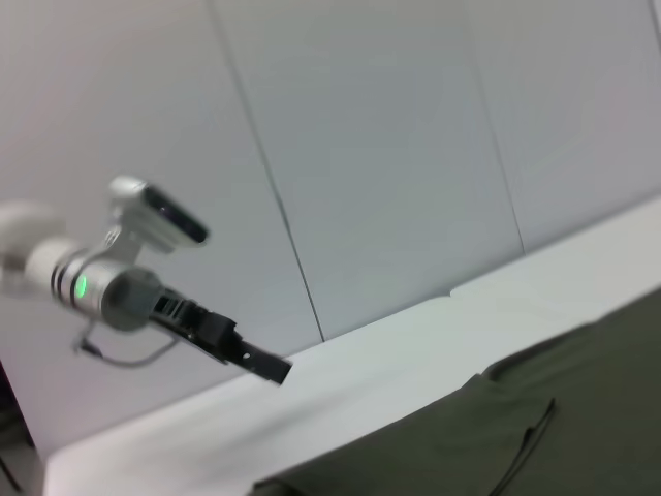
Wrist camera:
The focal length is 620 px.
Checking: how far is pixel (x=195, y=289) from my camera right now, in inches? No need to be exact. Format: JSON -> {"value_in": 35}
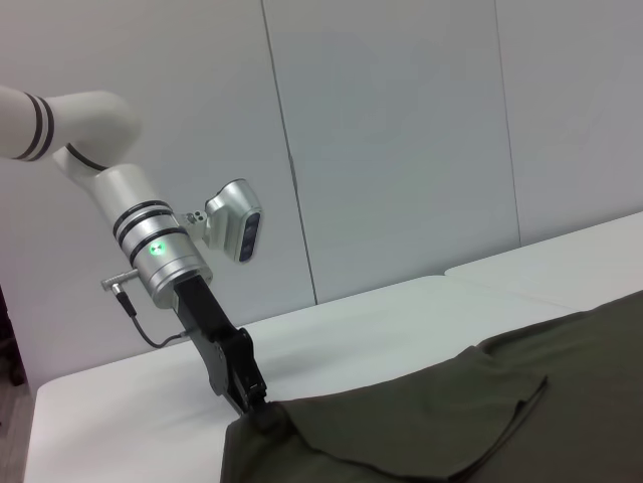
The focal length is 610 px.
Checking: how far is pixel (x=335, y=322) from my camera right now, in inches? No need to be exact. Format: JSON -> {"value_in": 33}
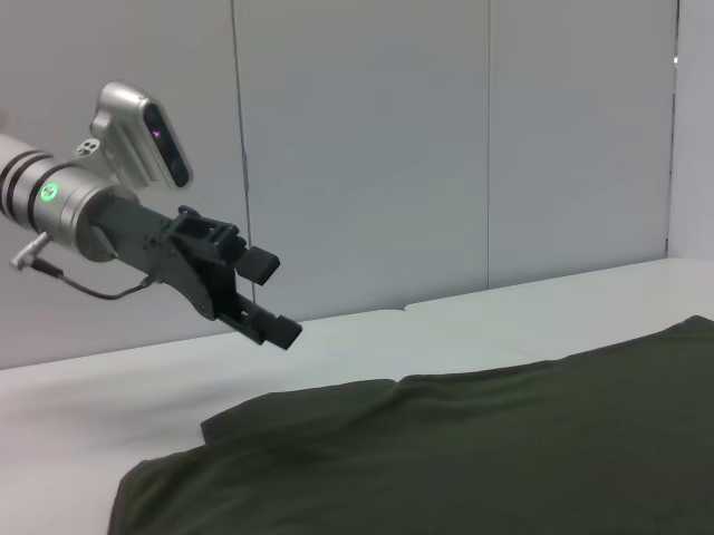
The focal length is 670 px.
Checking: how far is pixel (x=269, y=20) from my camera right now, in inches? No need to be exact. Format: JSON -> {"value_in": 33}
